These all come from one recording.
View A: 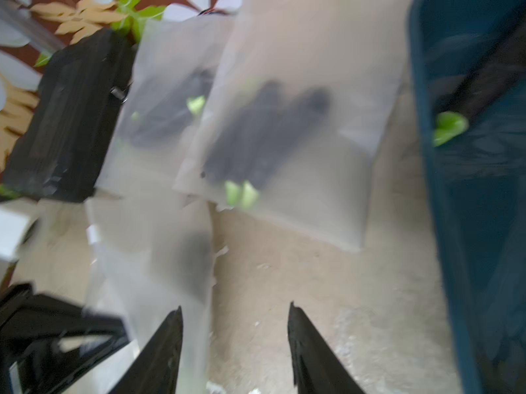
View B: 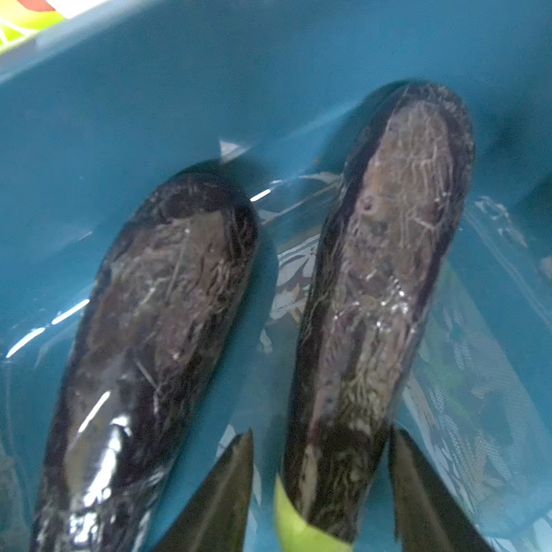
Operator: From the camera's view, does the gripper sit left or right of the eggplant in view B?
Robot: Left.
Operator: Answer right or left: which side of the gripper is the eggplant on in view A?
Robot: Left.
